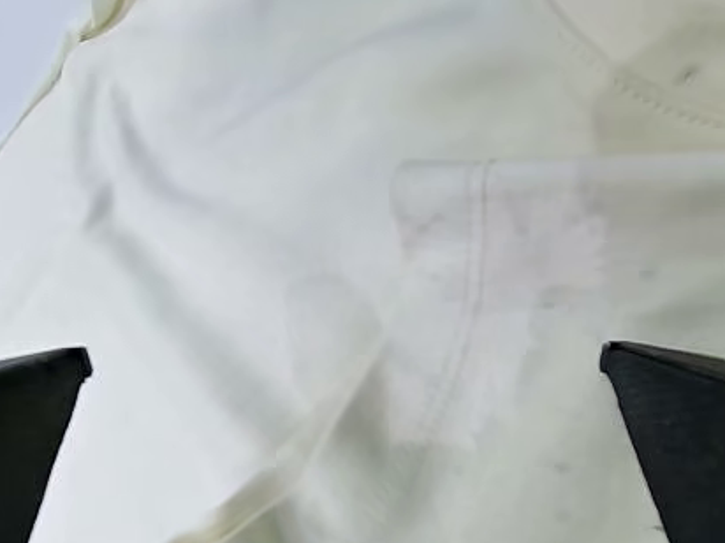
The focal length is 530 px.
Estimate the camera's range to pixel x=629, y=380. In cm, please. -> About 8.7 cm.
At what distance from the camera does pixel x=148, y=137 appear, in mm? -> About 259 mm.
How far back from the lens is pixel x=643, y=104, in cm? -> About 13.1 cm.
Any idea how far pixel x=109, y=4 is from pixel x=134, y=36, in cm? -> About 3.7 cm.
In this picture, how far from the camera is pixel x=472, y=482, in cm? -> About 11.4 cm.
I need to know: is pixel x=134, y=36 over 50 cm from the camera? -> No.
